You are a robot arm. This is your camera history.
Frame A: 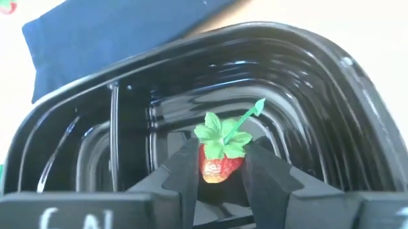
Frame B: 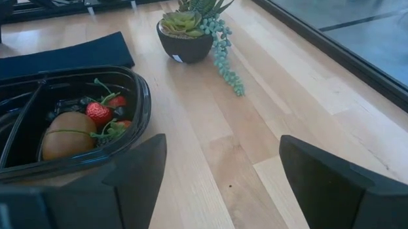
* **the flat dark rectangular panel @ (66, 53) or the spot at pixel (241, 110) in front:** The spot at pixel (241, 110)
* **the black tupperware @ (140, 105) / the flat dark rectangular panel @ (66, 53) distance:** 0.236 meters
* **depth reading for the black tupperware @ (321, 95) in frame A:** 0.114 meters
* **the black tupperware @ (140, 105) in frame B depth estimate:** 0.244 meters
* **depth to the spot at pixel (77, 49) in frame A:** 0.204 meters
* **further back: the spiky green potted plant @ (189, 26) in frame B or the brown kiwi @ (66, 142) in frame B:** The spiky green potted plant
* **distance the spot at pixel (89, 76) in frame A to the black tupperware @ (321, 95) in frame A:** 0.139 meters
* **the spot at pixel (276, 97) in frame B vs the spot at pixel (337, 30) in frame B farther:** The spot at pixel (337, 30) in frame B
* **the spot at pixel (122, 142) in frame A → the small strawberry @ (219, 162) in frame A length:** 0.070 meters
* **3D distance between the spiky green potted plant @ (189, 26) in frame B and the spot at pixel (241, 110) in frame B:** 0.146 meters
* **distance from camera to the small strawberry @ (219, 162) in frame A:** 0.104 meters
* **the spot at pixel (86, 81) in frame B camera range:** 0.294 meters
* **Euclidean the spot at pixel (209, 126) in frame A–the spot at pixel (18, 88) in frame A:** 0.246 meters
